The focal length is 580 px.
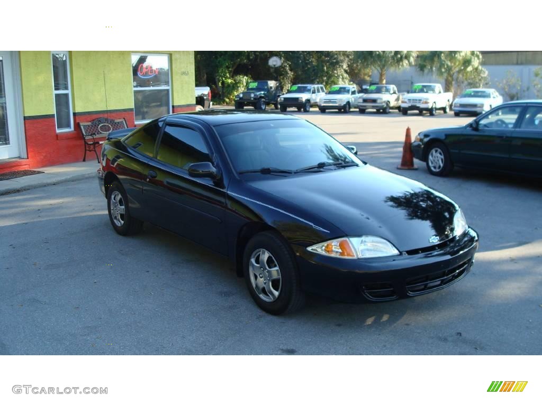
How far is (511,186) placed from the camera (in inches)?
403

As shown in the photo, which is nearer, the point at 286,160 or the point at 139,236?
the point at 286,160

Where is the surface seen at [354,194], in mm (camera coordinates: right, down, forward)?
(732, -72, 5055)

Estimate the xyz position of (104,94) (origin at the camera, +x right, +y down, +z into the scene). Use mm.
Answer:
(-3860, -2502, 13383)

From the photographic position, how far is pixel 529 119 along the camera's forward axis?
32.3 ft

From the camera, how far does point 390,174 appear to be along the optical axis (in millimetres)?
5918

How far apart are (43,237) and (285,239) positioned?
3946mm

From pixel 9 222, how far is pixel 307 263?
5.24 meters

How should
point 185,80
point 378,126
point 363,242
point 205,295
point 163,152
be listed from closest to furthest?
point 363,242 → point 205,295 → point 163,152 → point 185,80 → point 378,126

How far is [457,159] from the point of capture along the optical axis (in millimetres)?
10898

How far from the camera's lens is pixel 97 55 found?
42.8 feet

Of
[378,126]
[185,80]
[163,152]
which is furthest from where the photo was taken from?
[378,126]

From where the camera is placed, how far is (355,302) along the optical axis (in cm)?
441

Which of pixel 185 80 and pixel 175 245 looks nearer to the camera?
pixel 175 245

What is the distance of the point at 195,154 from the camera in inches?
229

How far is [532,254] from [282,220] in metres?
3.46

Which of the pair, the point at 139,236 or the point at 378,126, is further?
the point at 378,126

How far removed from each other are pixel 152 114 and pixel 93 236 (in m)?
8.62

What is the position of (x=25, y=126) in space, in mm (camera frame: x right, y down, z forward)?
(-4877, -1528, 11484)

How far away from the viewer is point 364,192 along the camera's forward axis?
16.8ft

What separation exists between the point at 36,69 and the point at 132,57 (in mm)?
3057

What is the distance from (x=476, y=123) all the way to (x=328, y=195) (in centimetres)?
665

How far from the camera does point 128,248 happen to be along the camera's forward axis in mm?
6699
